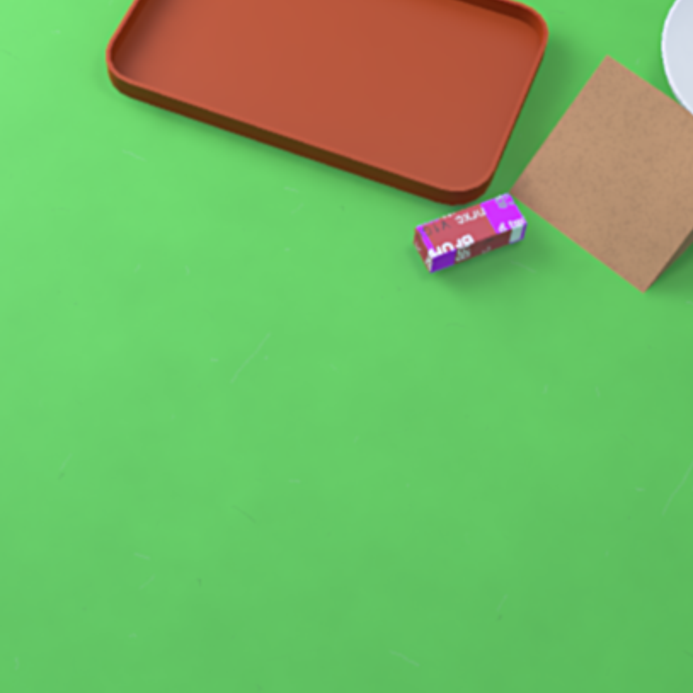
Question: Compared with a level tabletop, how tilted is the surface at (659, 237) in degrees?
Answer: 38

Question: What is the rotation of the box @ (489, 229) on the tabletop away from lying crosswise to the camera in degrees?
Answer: 24

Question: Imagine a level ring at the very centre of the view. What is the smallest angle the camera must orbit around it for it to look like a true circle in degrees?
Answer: 28

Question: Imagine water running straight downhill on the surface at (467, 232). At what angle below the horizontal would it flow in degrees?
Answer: 1

